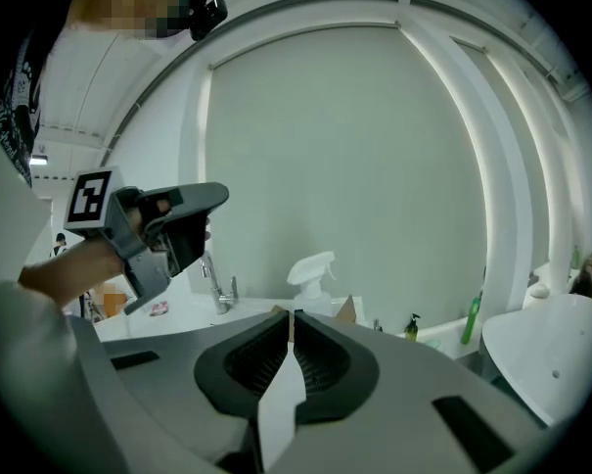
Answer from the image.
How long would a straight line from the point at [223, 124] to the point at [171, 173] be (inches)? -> 17 inches
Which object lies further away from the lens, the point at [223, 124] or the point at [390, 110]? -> the point at [223, 124]
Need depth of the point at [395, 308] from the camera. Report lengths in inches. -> 24 inches
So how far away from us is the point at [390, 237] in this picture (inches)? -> 23 inches
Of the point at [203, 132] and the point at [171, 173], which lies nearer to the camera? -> the point at [171, 173]
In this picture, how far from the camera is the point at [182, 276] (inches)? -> 26 inches
